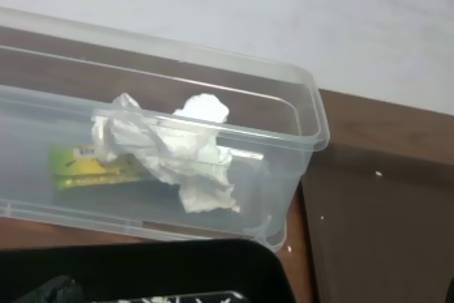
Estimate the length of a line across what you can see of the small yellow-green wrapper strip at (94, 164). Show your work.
Physical size ≈ 5.6 cm
Endpoints: (52, 169), (134, 160)
Size in the image = √((134 − 52)² + (169 − 160)²) = 82 px
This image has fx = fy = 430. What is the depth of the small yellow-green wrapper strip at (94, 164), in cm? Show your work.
Depth = focal length × physical size / size in the image = 430 × 5.6 / 82 = 29.4 cm
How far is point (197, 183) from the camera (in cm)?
30.2
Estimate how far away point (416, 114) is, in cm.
61.7
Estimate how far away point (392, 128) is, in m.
0.56
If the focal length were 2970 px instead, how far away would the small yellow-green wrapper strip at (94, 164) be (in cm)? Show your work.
Depth = focal length × physical size / size in the image = 2970 × 5.6 / 82 = 202.8 cm
